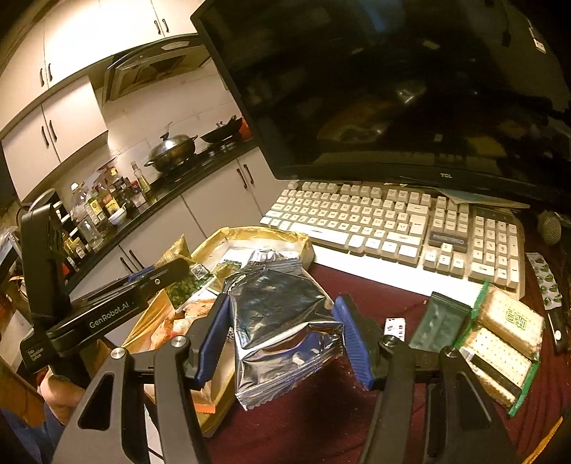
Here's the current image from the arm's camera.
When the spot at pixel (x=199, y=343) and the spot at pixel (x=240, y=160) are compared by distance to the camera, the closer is the spot at pixel (x=199, y=343).
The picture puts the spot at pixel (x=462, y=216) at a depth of twenty-three centimetres.
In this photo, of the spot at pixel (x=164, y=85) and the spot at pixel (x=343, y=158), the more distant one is the spot at pixel (x=164, y=85).
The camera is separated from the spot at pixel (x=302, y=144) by thirty-eight centimetres.
